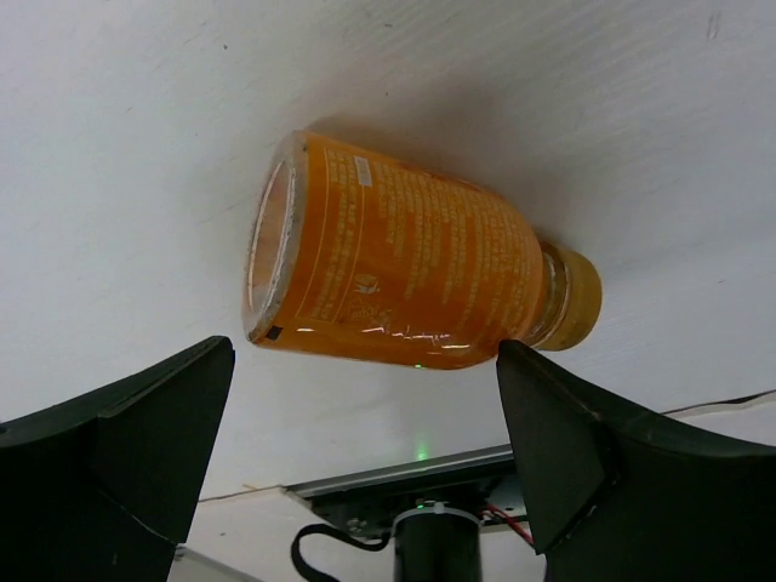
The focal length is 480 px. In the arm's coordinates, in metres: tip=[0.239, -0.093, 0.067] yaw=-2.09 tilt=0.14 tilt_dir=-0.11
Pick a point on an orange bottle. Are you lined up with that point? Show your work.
Orange bottle: at (400, 273)
Going straight down, the gripper lands at: (361, 349)
Offset right in the image ≈ 0.012 m
Offset up in the image ≈ 0.030 m
Image right, in the arm's axes = (cos(yaw), sin(yaw)) = (cos(-2.09), sin(-2.09)) = (-0.496, -0.868)
Image up, in the arm's axes = (-sin(yaw), cos(yaw)) = (0.868, -0.496)
Move = offset right · image right + offset up · image up = 0.012 · (-0.496, -0.868) + 0.030 · (0.868, -0.496) = (0.020, -0.025) m
New position = tip + move = (0.239, -0.093) + (0.020, -0.025) = (0.259, -0.118) m
Length of the move = √(0.020² + (-0.025)²) = 0.032 m
Lined up (within 0.02 m)? 0.032 ≥ 0.02, so no
